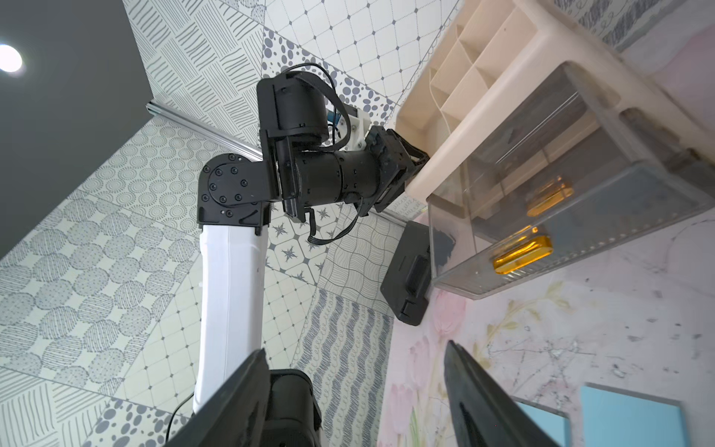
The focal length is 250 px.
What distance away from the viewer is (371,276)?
851 millimetres

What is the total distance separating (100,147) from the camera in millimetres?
672

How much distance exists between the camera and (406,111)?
402 mm

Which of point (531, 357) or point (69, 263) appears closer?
point (531, 357)

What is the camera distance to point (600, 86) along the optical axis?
20.1 cm

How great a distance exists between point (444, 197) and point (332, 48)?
419 mm

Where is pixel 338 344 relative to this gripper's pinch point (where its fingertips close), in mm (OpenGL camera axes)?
(-45, -288, -626)

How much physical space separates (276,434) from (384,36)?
2.013 ft

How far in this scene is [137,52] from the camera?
67.1 centimetres

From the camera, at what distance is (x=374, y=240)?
3.004 ft

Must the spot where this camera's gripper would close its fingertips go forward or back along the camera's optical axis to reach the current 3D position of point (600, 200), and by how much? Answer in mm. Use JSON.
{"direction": "forward", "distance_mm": 57}

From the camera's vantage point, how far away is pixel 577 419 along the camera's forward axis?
28.7cm

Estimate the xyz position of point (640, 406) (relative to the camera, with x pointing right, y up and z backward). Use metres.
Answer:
(0.276, -0.168, -0.240)

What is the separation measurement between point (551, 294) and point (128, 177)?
0.99 metres

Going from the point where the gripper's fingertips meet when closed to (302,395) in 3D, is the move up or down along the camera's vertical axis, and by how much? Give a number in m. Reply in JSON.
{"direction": "down", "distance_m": 0.151}

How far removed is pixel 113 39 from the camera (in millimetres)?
609

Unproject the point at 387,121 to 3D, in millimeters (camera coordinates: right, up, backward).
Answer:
(89, 237, -657)

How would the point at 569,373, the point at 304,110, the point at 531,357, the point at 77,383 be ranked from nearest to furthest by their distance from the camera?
the point at 304,110, the point at 569,373, the point at 531,357, the point at 77,383

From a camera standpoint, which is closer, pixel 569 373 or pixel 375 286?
pixel 569 373

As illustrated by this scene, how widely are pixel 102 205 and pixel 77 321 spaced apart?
0.868 feet

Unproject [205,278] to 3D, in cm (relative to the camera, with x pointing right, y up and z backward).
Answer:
(-13.8, -5.2, -23.4)

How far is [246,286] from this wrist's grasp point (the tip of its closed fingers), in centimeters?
17.8

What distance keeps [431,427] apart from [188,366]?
21.45 inches

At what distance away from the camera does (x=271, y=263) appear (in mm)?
746

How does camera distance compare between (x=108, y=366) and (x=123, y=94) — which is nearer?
(x=108, y=366)

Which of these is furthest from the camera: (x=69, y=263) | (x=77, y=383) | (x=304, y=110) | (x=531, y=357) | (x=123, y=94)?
(x=123, y=94)

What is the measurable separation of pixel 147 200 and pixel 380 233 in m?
0.72
